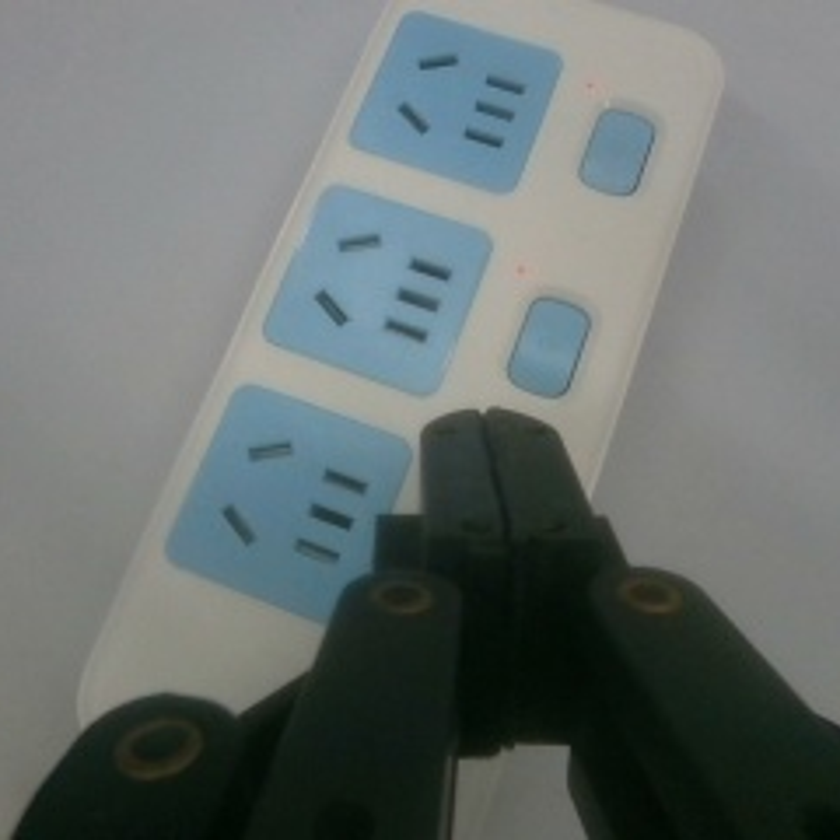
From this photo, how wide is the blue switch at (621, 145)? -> I'd estimate 1.1 cm.
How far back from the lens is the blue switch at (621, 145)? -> I'd estimate 14.6 cm.
